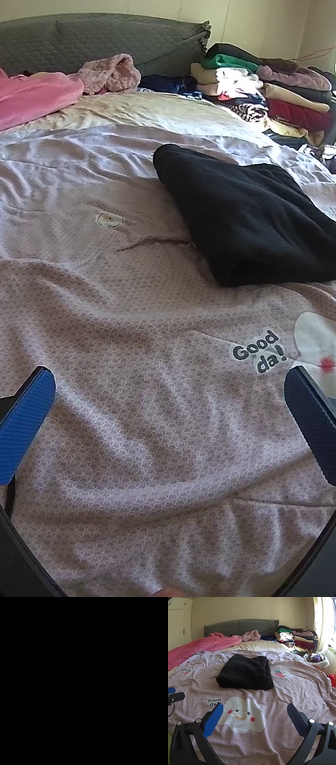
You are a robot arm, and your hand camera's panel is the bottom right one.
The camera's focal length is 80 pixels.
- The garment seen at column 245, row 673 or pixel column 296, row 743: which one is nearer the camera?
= pixel column 296, row 743
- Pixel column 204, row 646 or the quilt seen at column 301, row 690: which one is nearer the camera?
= quilt seen at column 301, row 690
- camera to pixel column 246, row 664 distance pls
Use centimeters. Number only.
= 30.6
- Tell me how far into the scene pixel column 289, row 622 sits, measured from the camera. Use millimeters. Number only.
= 1702
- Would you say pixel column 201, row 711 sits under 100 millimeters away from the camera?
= No.
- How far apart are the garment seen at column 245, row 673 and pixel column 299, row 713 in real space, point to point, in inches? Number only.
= 8.9
